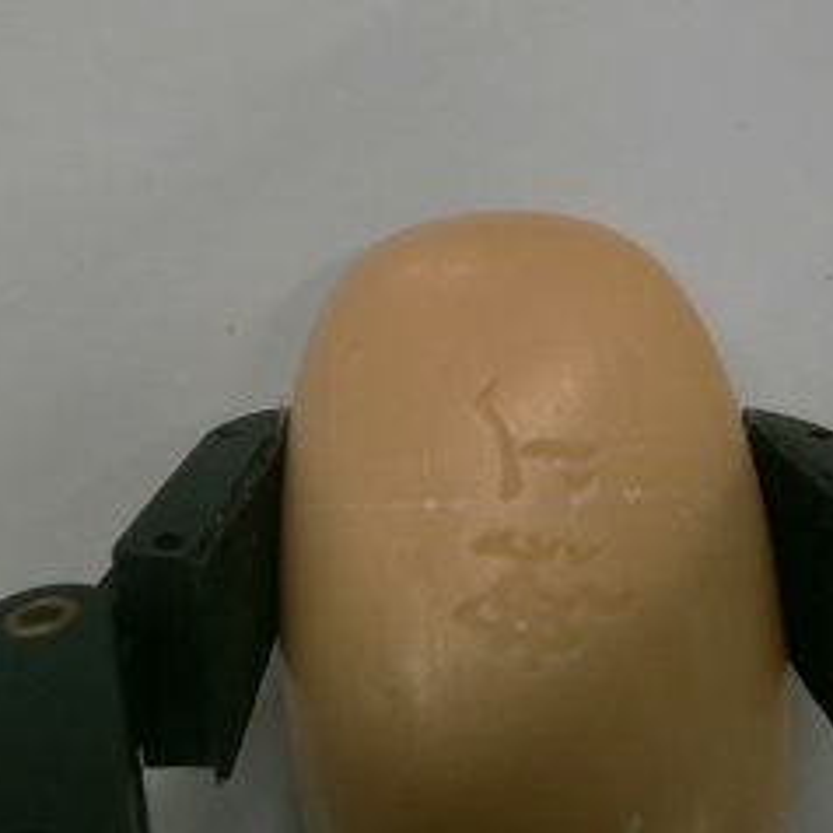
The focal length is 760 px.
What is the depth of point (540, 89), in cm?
13.5
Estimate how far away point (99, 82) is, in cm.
13.6
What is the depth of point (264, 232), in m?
0.125
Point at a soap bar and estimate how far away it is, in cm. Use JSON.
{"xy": [540, 691], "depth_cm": 6.7}
